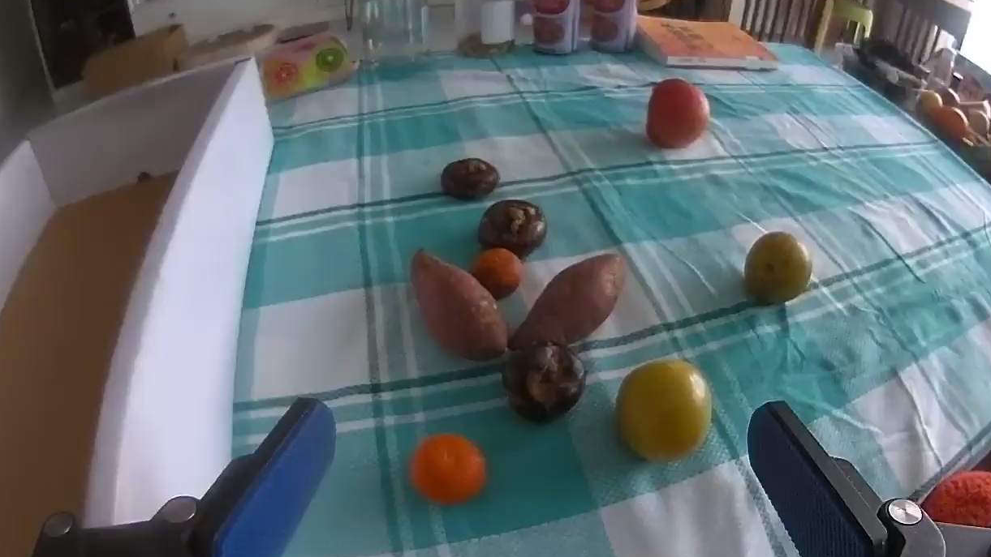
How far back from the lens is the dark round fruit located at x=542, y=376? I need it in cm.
Roughly 24.8 centimetres

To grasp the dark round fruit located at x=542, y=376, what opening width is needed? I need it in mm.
Roughly 43 millimetres

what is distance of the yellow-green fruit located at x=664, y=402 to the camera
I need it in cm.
Roughly 21.9 centimetres

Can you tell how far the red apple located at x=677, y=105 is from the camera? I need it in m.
Roughly 0.434 metres

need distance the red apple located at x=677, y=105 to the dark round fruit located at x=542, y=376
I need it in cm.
Roughly 30.1 centimetres

